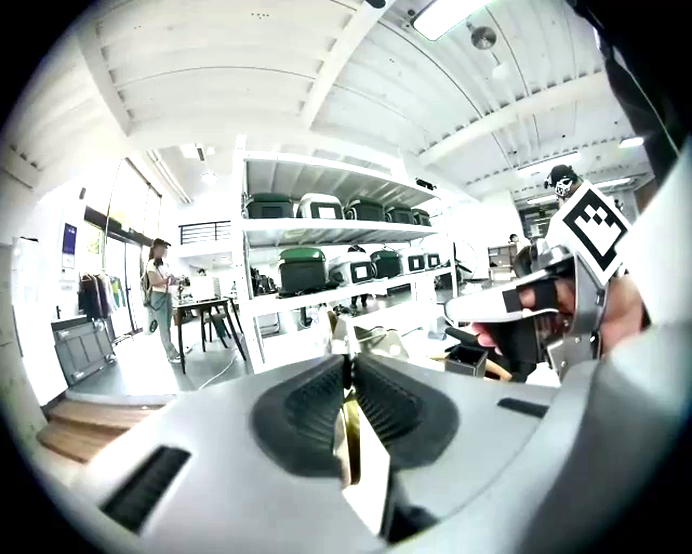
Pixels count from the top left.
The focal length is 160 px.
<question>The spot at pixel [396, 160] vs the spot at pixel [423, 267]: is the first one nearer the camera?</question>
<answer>No.</answer>
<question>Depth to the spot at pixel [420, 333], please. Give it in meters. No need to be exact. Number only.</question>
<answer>1.9</answer>
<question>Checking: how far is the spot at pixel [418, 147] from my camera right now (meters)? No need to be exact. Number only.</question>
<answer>2.0</answer>
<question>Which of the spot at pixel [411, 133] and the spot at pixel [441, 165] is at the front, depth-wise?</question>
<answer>spot at pixel [411, 133]</answer>
